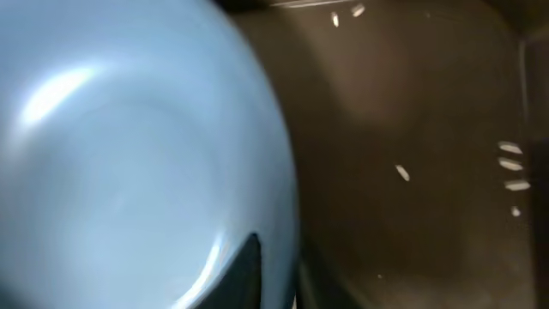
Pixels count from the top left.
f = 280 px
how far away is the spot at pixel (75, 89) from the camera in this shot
14.7 cm
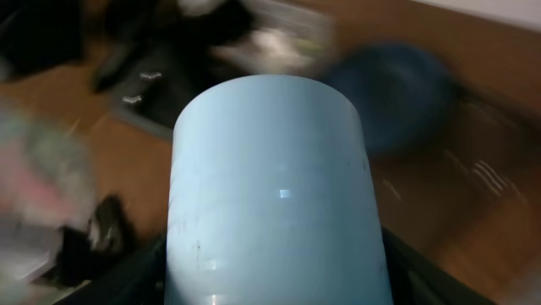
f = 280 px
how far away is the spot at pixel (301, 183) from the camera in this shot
7.1 cm
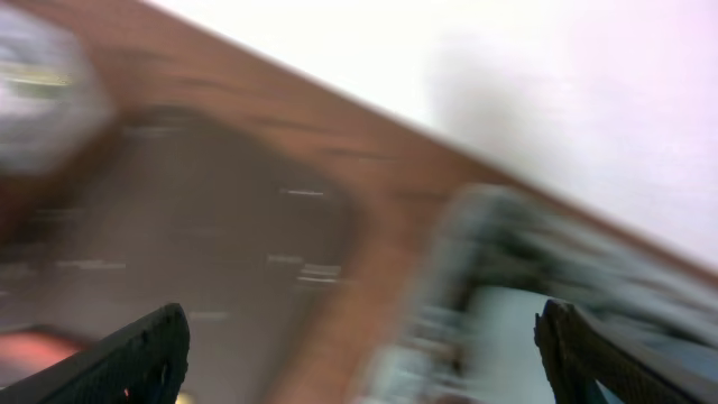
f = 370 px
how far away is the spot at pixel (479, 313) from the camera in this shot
34.7 cm
